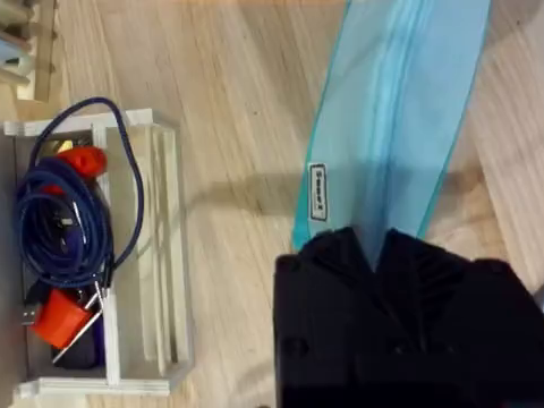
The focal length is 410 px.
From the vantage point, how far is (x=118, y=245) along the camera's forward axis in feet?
0.873

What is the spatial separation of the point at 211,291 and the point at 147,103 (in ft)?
0.480

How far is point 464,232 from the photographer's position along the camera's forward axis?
0.865 ft

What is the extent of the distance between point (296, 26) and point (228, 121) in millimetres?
80

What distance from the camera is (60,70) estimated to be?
32.0 cm

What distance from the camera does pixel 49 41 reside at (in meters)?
0.318

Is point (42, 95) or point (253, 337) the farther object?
point (42, 95)

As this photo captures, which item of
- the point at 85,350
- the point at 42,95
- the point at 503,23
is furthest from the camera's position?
the point at 42,95

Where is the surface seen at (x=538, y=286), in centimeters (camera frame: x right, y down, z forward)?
(16.5, 5.1, 25.6)

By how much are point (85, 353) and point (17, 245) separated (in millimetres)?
86

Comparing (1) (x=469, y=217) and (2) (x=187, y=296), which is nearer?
(1) (x=469, y=217)

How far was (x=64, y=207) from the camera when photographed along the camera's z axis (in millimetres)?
260

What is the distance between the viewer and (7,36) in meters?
0.279

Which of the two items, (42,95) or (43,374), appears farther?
(42,95)

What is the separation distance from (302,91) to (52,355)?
25.4cm

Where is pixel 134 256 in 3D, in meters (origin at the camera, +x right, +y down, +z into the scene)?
(-0.096, 0.037, 0.288)

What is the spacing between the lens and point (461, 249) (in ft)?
0.866

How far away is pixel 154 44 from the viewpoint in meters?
0.305

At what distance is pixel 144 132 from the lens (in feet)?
0.877

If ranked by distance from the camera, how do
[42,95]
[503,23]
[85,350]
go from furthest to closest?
1. [42,95]
2. [85,350]
3. [503,23]

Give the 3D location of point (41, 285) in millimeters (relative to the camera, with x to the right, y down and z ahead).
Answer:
(-155, 54, 275)

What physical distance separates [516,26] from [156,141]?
0.789 feet
